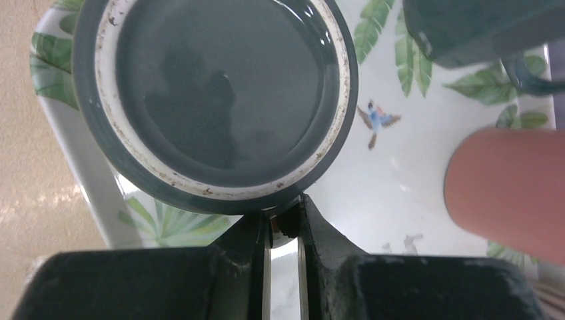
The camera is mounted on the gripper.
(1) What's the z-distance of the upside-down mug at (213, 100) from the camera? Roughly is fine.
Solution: Roughly 10 centimeters.
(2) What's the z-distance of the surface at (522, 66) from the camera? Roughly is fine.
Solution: Roughly 19 centimeters.
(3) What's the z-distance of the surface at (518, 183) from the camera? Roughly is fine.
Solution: Roughly 16 centimeters.
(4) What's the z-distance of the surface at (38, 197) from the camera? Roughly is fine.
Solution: Roughly 16 centimeters.
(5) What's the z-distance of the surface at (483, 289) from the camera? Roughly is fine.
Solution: Roughly 3 centimeters.
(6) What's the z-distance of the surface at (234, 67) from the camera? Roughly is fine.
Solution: Roughly 10 centimeters.
